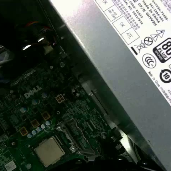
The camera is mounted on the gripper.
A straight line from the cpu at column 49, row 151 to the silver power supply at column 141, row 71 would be 7.1 in long.
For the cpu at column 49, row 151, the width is 1.3 in.
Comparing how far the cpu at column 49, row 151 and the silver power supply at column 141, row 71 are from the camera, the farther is the cpu.
